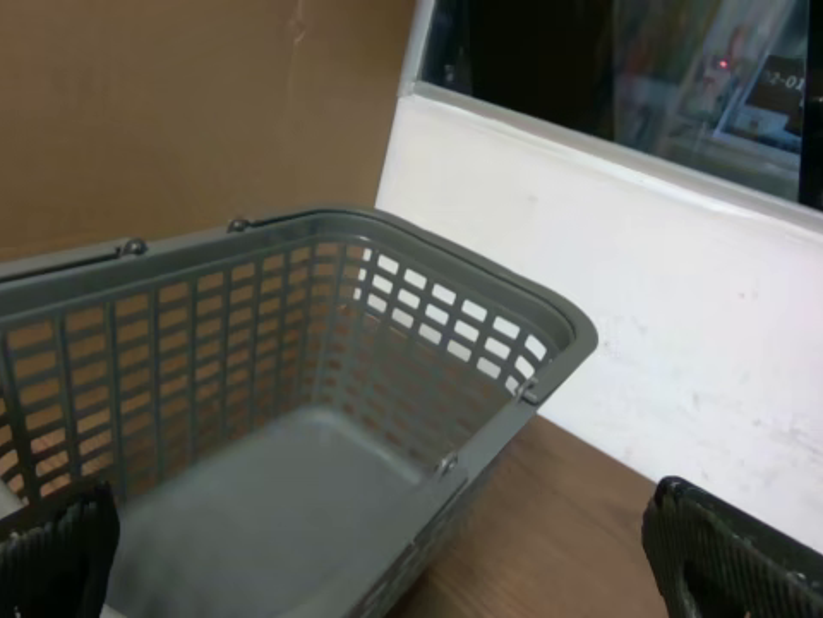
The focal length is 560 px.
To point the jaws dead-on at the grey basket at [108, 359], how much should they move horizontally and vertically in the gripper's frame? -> Left: 20.3 centimetres; down: 14.5 centimetres
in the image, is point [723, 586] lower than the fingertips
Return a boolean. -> True
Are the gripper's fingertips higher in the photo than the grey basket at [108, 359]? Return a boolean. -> False
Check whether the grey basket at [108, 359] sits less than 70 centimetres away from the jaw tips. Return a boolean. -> True
